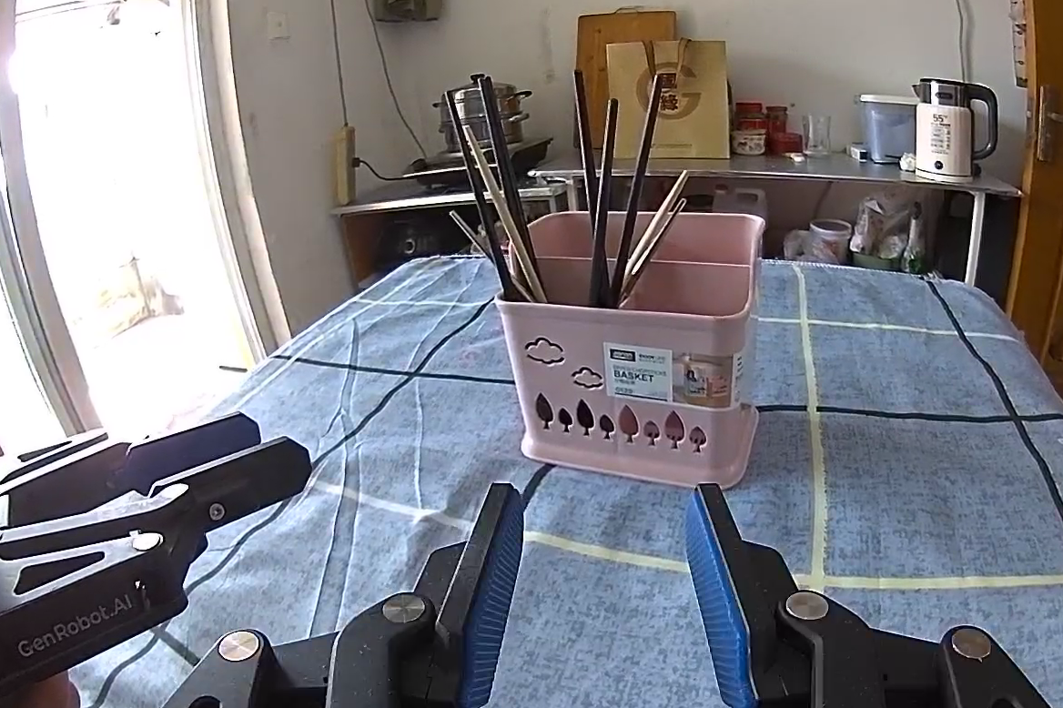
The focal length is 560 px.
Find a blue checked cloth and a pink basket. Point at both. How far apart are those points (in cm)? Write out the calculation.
Blue checked cloth: at (924, 482), depth ~ 29.1 cm
Pink basket: at (641, 388), depth ~ 31.1 cm
Gap in the image plane ~ 18.2 cm
Depth gap = 31.1 - 29.1 = 2.0 cm
Distance = sqrt(gap in the image plane**2 + depth gap**2) = sqrt(18.2**2 + 2.0**2) = 18.3 cm
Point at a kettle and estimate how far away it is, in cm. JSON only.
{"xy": [949, 150], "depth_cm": 100.8}
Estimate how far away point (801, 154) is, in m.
1.41
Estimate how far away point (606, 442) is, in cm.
34.0
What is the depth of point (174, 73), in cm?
104.9
